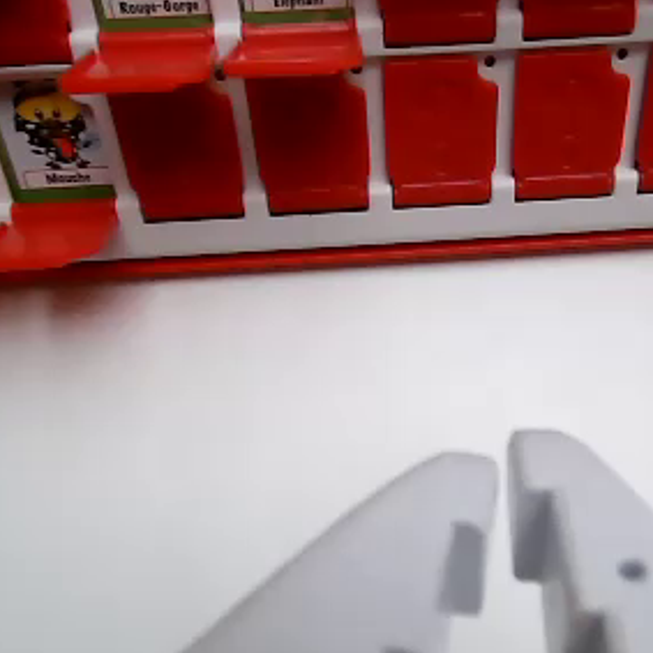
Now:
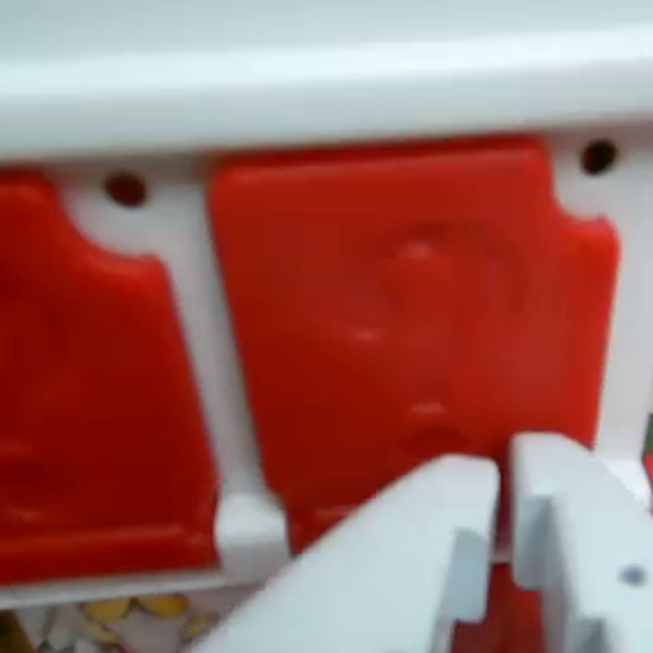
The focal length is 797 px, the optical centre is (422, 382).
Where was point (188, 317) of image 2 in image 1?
out of view
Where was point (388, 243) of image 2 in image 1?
out of view
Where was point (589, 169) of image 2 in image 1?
out of view
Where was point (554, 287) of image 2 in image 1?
out of view
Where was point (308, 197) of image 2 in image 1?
out of view
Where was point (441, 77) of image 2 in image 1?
out of view
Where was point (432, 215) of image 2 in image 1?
out of view
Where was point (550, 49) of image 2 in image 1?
out of view
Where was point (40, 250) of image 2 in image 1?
out of view
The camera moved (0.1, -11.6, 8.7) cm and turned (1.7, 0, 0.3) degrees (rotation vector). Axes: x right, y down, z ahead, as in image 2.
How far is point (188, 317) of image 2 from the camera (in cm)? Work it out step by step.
In image 1: out of view, so can't triangulate
Depth ≈ 5.7 cm
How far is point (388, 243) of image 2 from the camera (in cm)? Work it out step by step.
In image 1: out of view, so can't triangulate
Depth ≈ 5.3 cm
